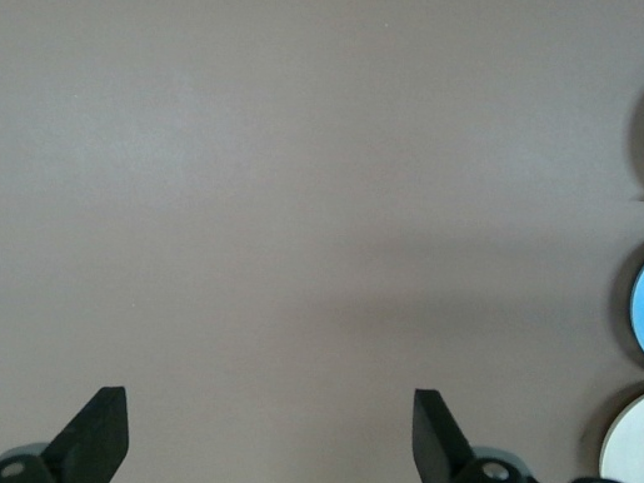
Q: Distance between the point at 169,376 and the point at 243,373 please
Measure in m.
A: ~0.096m
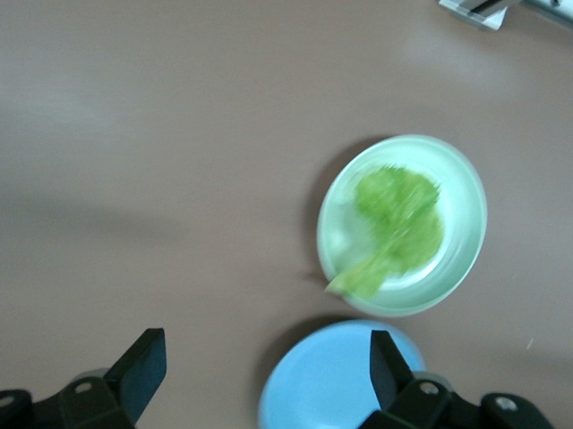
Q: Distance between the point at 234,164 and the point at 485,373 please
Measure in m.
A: ~0.423m
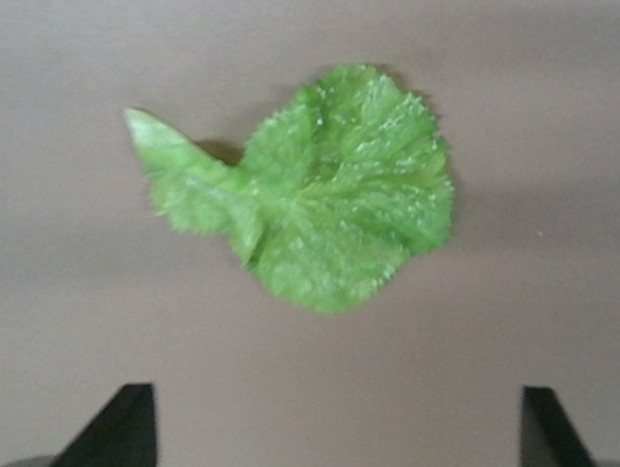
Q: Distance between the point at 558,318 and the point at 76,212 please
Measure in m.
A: ~0.265m
